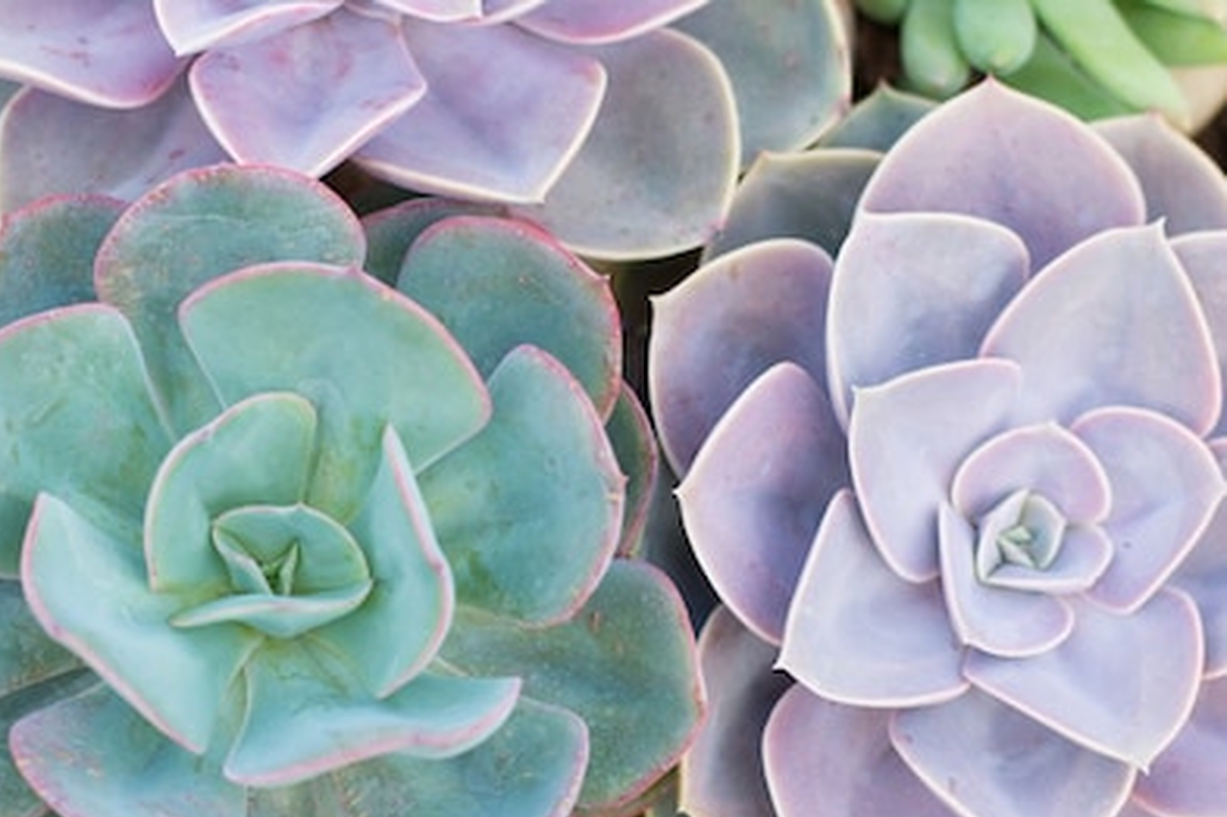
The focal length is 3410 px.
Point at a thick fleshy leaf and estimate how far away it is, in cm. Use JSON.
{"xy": [765, 496], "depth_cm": 48.5}
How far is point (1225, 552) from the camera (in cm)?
49.1
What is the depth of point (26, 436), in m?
0.465
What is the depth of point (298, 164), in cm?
46.9
